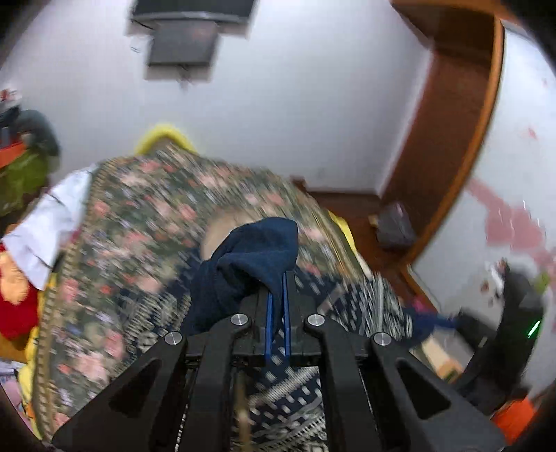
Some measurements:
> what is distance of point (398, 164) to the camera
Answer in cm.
196.7
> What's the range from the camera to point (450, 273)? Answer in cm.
98.3
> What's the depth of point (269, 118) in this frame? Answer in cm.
137.7
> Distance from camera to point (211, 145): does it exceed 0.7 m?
yes
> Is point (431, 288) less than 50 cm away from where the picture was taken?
no
